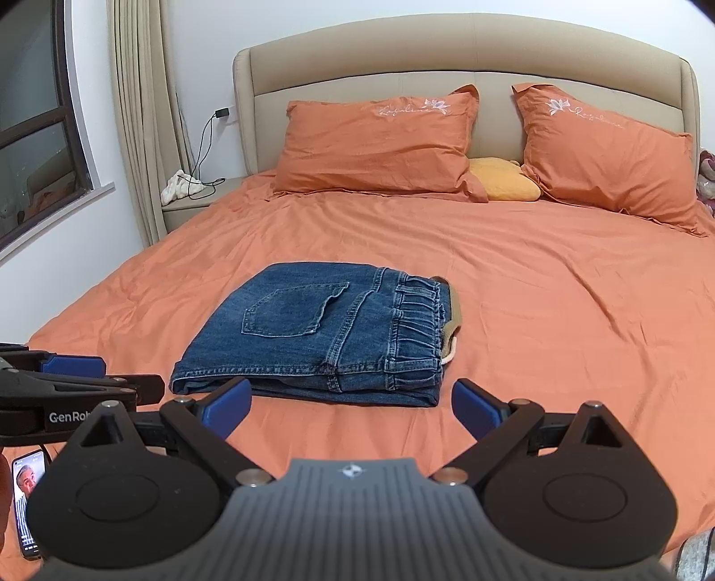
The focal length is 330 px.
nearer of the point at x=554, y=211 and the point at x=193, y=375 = point at x=193, y=375
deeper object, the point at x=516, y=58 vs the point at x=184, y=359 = point at x=516, y=58
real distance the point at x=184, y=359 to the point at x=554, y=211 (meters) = 0.920
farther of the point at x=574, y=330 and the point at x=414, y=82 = point at x=414, y=82
